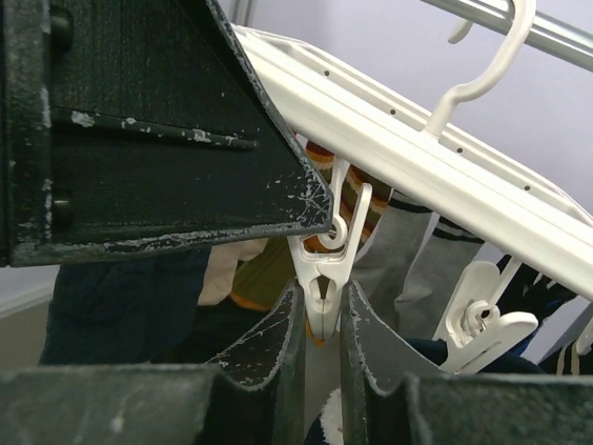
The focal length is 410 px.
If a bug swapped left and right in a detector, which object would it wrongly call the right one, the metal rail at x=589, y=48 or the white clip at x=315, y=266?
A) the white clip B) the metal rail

A) the white clip

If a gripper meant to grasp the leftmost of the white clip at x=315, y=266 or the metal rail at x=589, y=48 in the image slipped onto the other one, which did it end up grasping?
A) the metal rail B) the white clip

A) the metal rail

